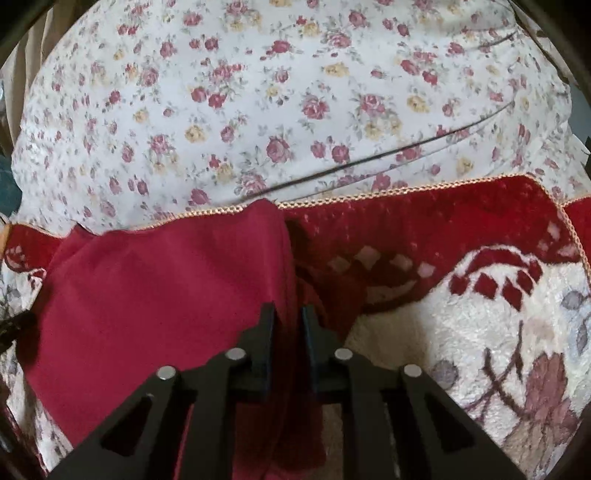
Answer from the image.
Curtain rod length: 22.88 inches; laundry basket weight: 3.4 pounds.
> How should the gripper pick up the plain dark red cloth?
Pinch a raised fold of it gently and lift slowly so it doesn't drag the blanket underneath.
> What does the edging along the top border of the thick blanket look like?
A thin, gold-coloured braided trim
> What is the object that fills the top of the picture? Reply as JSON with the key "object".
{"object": "white fabric with a floral print"}
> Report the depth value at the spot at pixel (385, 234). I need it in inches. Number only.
8.1
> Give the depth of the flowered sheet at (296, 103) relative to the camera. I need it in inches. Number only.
8.0
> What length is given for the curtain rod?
The curtain rod is given as 22.88 inches long.
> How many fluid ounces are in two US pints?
32 fluid ounces
